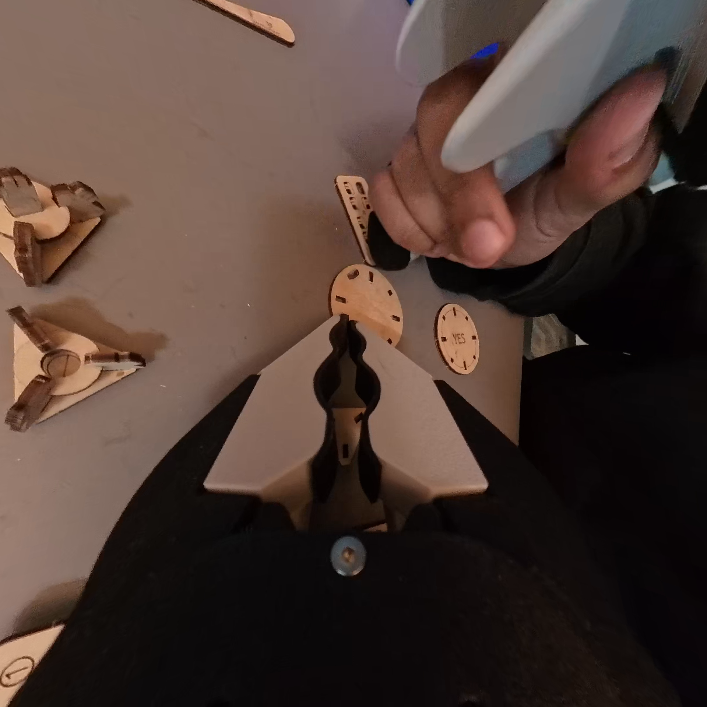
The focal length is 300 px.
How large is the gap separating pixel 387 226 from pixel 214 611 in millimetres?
134

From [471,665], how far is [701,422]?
0.249 metres

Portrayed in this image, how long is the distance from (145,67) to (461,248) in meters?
0.142

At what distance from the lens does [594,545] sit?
7.48 inches

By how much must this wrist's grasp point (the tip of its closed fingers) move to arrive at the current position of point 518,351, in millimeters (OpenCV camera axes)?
(156, 12, 129)

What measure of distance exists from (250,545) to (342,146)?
203 millimetres

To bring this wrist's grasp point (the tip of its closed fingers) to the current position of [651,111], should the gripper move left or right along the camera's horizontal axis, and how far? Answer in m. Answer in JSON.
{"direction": "right", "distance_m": 0.069}

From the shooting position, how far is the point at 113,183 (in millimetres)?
103

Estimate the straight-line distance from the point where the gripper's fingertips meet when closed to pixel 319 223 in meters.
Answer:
0.058

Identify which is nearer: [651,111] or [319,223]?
[651,111]

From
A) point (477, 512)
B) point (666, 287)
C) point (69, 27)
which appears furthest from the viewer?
point (666, 287)

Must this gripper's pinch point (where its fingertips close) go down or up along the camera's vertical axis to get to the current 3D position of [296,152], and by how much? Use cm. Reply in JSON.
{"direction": "up", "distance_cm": 9.1}

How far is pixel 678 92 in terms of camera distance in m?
0.068

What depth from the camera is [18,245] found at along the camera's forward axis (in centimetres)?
7.4

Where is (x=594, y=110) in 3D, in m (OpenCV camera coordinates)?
(0.058, -0.058, 0.071)

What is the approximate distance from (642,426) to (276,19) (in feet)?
1.092

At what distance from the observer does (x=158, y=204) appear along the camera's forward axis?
0.363 ft

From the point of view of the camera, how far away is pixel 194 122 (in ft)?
0.408

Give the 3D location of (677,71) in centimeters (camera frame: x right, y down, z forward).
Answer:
(7.0, -6.1, 6.4)

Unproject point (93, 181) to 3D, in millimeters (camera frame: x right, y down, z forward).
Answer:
(-87, -58, 100)

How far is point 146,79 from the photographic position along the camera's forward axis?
11.5cm

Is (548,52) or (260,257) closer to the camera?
(548,52)

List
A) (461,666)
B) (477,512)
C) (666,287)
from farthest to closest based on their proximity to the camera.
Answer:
(666,287), (477,512), (461,666)

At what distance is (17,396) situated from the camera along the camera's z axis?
0.078 m

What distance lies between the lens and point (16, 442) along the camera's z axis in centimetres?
7.9

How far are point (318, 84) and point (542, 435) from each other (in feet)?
0.968

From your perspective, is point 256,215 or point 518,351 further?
point 518,351
